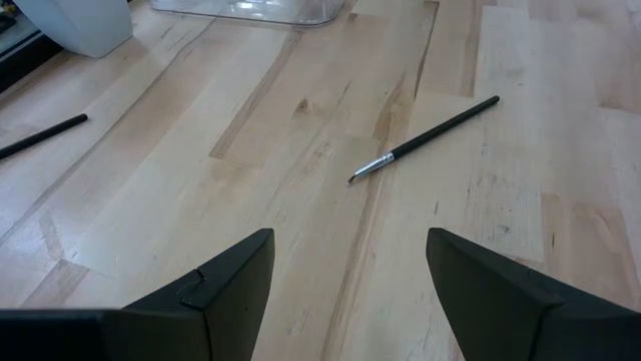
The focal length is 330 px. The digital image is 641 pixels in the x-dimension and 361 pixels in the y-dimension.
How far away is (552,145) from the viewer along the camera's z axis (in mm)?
213

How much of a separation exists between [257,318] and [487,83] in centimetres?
25.1

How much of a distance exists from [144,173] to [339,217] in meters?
0.137

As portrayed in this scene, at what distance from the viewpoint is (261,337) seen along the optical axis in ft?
0.507

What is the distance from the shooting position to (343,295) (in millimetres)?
164

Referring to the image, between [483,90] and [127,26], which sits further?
[127,26]

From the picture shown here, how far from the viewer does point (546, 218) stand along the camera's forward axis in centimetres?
18.2

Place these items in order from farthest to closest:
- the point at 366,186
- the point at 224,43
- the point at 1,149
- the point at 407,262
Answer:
the point at 224,43 → the point at 1,149 → the point at 366,186 → the point at 407,262

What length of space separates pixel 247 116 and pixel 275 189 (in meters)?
0.074

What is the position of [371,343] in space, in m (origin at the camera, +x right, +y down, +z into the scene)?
(0.022, 0.074, 0.150)

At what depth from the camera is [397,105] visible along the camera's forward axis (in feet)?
0.804

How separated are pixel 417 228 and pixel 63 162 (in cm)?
24.9

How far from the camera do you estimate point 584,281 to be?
0.526 ft

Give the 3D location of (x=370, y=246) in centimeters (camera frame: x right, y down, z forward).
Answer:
(2.6, 3.4, 17.9)

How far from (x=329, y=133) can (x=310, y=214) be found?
6.7 cm

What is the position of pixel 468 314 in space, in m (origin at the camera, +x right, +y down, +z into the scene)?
(0.037, 0.033, 0.082)

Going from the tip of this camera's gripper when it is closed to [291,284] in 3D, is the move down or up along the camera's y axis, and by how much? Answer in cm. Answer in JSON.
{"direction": "down", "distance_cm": 3.3}

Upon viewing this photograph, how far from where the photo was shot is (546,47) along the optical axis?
27.9 centimetres

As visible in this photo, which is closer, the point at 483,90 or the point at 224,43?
the point at 483,90

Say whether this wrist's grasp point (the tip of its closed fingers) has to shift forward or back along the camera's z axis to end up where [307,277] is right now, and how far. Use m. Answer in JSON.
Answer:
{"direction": "forward", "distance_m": 0.061}

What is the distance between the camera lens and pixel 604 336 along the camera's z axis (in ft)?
0.155

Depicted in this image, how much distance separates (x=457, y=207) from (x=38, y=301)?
9.34 inches

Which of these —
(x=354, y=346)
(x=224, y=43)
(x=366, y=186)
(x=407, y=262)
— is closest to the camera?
(x=354, y=346)

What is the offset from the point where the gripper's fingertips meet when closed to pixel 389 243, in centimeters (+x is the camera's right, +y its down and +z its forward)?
(2.6, 1.4, 7.0)

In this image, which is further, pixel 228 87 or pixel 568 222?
pixel 228 87

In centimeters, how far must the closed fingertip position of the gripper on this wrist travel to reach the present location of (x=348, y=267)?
6.8

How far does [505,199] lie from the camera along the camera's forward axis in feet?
0.627
